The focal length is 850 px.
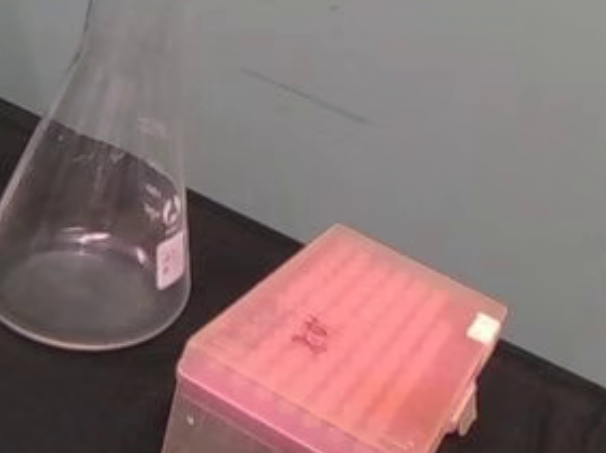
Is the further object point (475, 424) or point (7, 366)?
point (475, 424)

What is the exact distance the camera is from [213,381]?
0.890ft

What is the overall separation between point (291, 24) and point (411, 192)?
168 mm

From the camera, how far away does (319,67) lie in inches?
27.15

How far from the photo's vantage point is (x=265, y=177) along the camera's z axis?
2.459 feet

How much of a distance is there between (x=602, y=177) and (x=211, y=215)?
0.328m

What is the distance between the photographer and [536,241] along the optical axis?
0.665m

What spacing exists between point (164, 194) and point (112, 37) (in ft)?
0.206

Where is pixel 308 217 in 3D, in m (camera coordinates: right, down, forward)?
(0.006, -0.008, 0.746)

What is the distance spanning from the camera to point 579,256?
654mm

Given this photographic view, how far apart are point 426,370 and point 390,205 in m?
0.418

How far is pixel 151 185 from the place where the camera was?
32.2 cm

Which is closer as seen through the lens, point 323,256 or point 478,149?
point 323,256

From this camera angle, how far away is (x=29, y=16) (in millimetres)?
791

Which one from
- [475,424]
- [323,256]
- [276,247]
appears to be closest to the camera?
[323,256]

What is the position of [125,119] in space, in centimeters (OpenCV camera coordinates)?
(-6.2, -3.9, 30.8)

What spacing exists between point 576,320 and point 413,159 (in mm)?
187

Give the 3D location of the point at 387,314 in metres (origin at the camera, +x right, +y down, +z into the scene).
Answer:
(0.032, 0.033, 0.318)

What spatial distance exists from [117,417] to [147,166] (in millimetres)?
92

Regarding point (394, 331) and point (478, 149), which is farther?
point (478, 149)

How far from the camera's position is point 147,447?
307 millimetres

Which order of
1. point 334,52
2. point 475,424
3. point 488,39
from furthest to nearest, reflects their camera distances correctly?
point 334,52 > point 488,39 > point 475,424

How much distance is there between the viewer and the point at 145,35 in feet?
0.963
